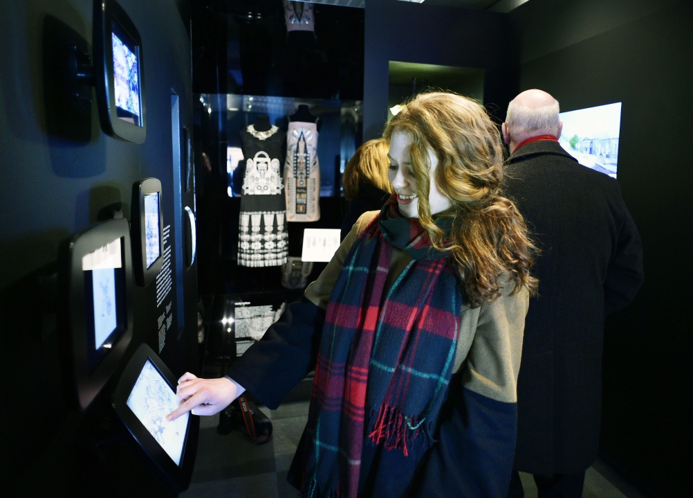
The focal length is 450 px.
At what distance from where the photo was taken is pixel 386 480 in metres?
1.04

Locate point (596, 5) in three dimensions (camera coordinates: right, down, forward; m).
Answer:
(1.42, -1.38, 2.58)

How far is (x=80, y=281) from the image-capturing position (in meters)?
0.69

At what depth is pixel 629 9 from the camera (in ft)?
7.79

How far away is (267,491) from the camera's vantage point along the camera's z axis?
2.36 m

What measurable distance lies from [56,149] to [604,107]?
2.69 meters

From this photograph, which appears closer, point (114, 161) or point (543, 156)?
point (114, 161)

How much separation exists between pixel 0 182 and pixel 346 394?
2.59ft

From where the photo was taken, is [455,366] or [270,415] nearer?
[455,366]

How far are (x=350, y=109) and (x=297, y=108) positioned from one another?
422 mm

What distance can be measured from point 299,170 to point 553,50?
1.95 m

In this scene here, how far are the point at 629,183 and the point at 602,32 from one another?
87cm

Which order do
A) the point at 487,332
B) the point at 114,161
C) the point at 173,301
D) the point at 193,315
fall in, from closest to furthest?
the point at 487,332
the point at 114,161
the point at 173,301
the point at 193,315

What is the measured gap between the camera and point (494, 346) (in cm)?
97

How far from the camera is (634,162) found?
238 centimetres

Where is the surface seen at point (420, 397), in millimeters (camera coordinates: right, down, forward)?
(163, 328, 1008)

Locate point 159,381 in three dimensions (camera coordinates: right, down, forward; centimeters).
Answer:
(-46, 32, 111)

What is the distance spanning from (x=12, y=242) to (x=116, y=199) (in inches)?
23.1

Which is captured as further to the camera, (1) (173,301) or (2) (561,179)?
(1) (173,301)

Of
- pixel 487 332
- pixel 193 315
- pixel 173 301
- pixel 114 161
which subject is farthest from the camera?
pixel 193 315

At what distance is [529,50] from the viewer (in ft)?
10.4

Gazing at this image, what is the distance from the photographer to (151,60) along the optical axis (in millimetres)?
1667

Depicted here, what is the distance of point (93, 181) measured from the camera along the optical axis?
1.05 meters
